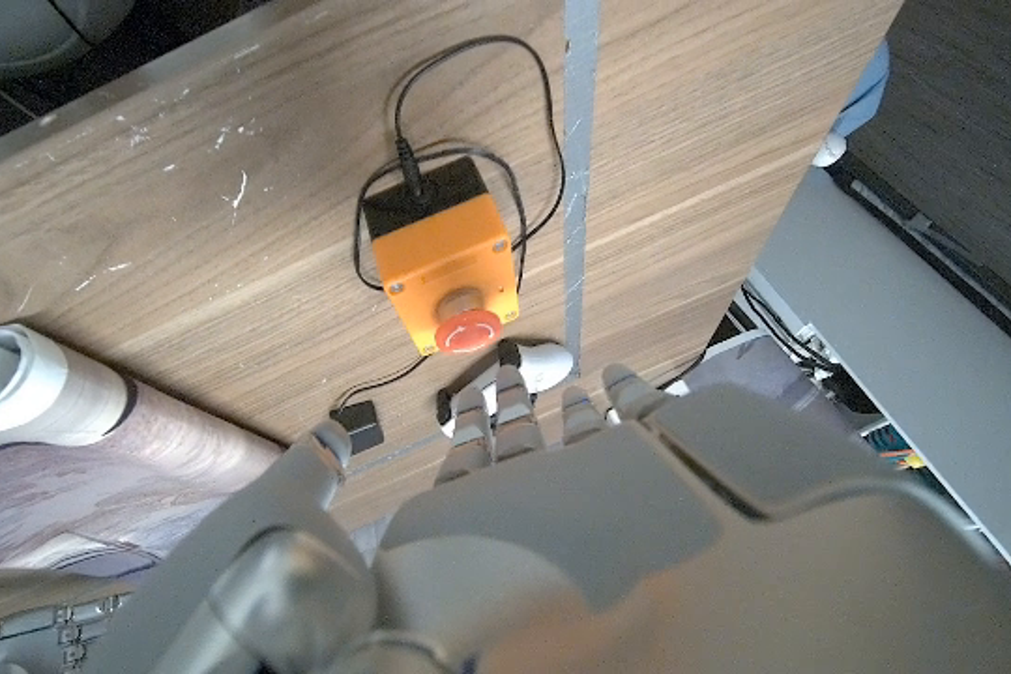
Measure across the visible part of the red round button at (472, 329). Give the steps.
Actual size ≈ 3.5 cm
Edge pixels: (437, 341), (498, 321)
Size in pixels = √((498 − 437)² + (341 − 321)²) = 64 px
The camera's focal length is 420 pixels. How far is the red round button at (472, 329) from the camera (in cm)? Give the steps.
Distance = focal length × actual size ÷ size in pixels = 420 × 3.5 ÷ 64 = 23.0 cm
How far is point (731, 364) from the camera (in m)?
0.752
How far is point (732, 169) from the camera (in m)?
0.331
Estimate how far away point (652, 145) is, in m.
0.284
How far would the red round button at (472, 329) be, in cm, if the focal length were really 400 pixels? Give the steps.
Distance = focal length × actual size ÷ size in pixels = 400 × 3.5 ÷ 64 = 21.9 cm
